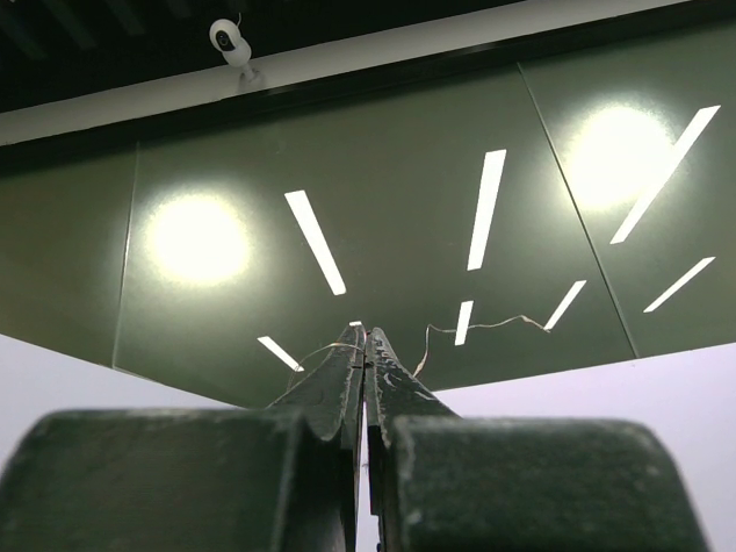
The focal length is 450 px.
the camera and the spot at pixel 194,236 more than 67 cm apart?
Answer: Yes.
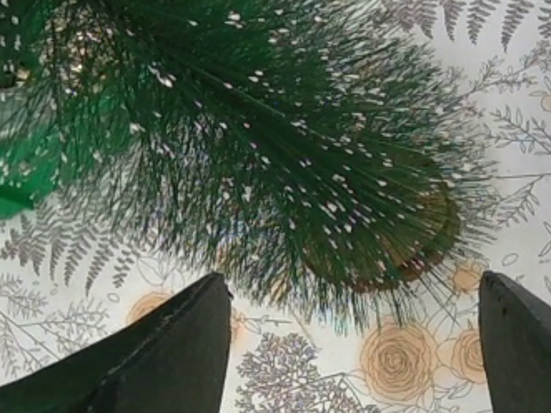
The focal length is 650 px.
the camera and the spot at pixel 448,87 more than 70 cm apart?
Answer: No.
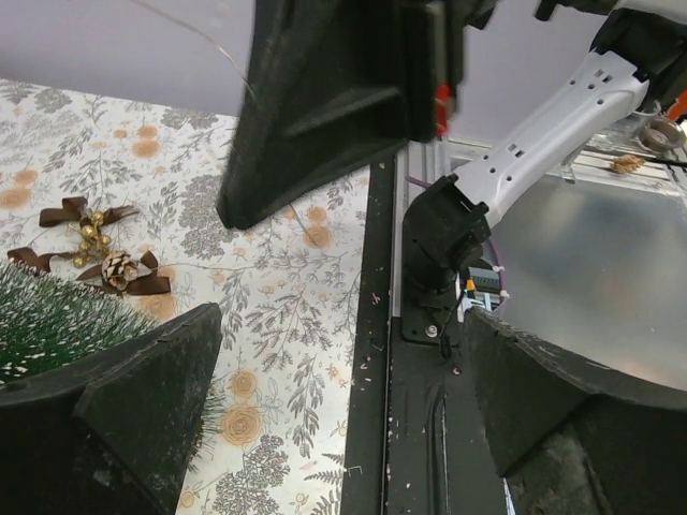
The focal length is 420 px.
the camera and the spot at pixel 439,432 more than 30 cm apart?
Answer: Yes.
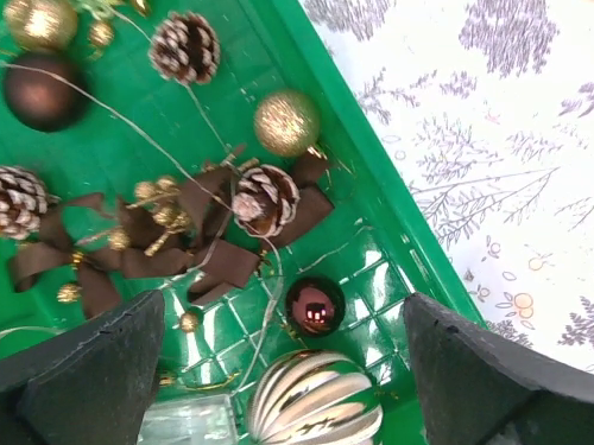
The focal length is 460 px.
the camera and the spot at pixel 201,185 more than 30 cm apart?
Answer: No.
